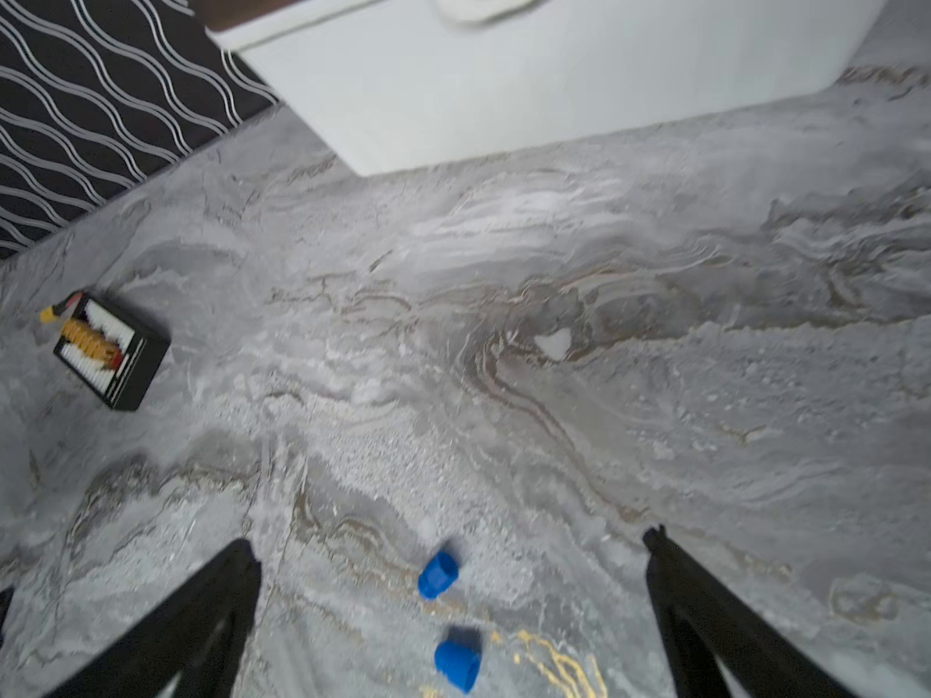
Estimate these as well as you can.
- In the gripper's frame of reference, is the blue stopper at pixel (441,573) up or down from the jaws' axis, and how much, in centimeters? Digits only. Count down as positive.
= 10.7
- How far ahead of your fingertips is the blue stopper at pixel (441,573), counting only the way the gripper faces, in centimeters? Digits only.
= 7.2
